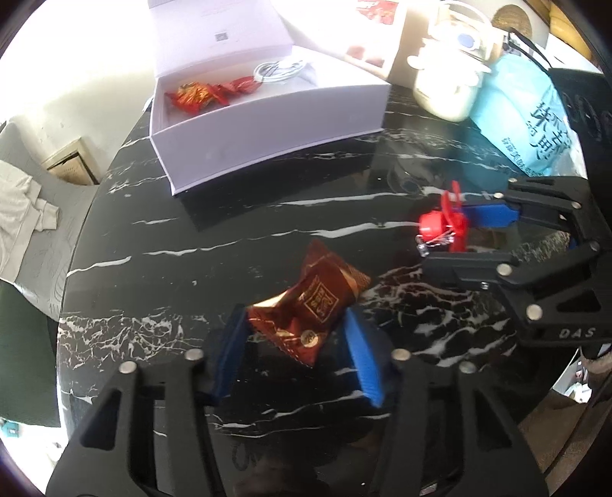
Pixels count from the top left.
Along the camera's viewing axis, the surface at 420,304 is 12.9 cm out.
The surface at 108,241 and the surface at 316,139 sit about 20.8 cm from each other.
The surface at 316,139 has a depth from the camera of 20.2 cm.
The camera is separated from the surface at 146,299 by 12.8 cm.
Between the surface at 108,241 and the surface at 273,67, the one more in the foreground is the surface at 108,241.
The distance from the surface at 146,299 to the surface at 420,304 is 17.5 cm.
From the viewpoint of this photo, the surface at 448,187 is 18.4 cm away.
